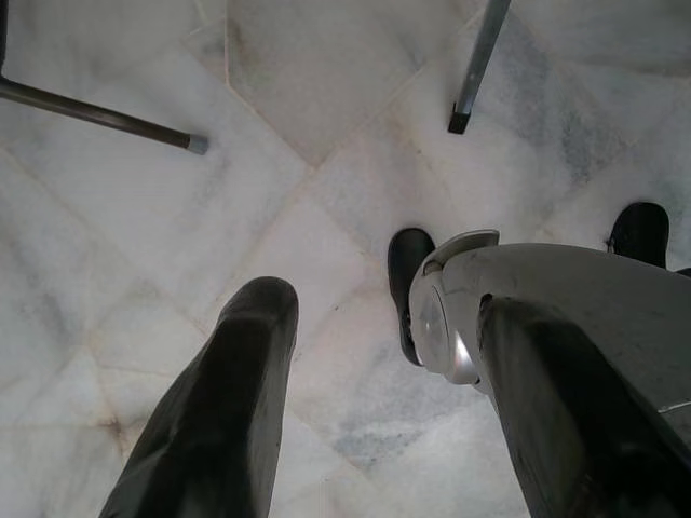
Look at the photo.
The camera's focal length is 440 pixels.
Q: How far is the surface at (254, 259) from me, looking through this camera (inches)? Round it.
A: ~25 in
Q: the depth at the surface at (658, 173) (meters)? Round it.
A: ~0.59 m
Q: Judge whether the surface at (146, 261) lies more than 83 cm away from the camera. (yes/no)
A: No
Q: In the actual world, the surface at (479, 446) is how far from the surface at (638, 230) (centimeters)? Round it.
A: ~38 cm
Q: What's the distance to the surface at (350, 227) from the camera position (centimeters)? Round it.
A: ~62 cm
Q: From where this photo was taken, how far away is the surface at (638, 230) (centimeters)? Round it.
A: ~60 cm
